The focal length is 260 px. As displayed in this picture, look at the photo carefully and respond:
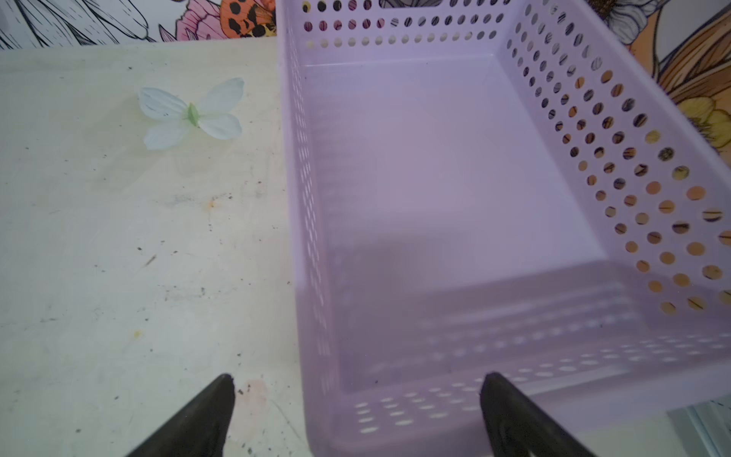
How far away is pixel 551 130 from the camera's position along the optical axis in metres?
0.25

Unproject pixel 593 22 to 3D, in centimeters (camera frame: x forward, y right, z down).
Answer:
(20.6, 18.9, -16.6)

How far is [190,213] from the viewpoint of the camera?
0.21 meters

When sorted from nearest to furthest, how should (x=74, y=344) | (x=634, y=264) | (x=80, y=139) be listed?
(x=74, y=344)
(x=634, y=264)
(x=80, y=139)

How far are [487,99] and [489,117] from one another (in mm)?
24

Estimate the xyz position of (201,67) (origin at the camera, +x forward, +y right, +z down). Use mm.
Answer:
(281, -172, -180)

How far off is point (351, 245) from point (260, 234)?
0.246ft

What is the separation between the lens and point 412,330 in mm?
184

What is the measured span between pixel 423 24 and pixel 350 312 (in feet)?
0.94

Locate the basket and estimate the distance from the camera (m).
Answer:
[593, 158], 0.217 m

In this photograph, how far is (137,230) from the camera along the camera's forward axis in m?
0.20

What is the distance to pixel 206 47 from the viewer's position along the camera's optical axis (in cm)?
29.3

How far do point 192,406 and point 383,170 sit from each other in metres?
0.21

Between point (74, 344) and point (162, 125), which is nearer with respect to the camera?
point (74, 344)

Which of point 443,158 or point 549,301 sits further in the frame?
point 443,158

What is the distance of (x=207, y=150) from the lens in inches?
9.38

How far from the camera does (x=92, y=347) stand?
172 mm

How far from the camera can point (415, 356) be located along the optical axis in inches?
7.00
